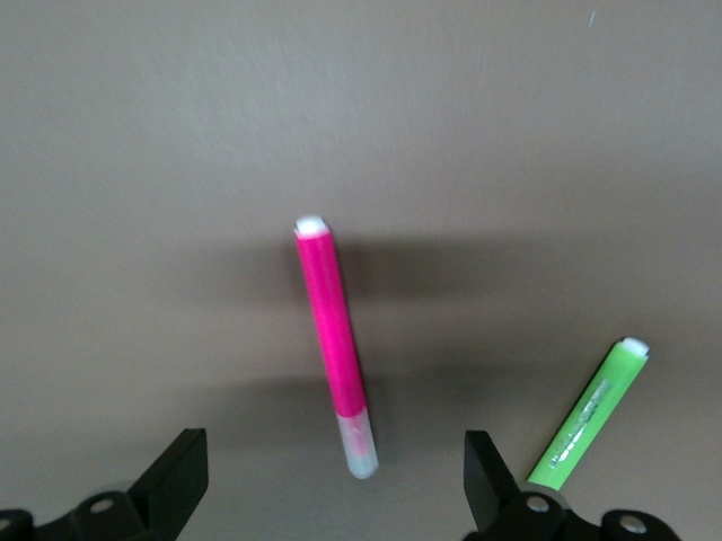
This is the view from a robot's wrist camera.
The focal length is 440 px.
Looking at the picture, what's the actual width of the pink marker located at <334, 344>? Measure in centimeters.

1.6 centimeters

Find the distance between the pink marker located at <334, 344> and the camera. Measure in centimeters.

20.7 centimeters

